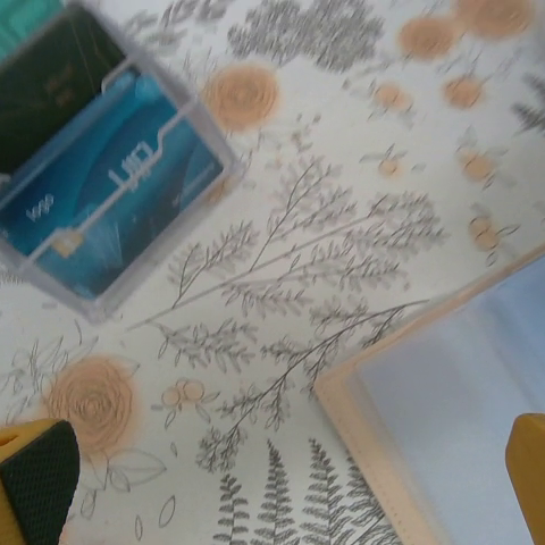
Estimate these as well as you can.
### If the arms must not cross, with one working from the image's left and the other from its right, which object goes to the right arm, the thin credit card at (9, 114) or the blue credit card at (139, 136)?
the blue credit card

### Seen by the camera, which item is not farther right, the blue credit card at (139, 136) or the thin credit card at (9, 114)?
the thin credit card

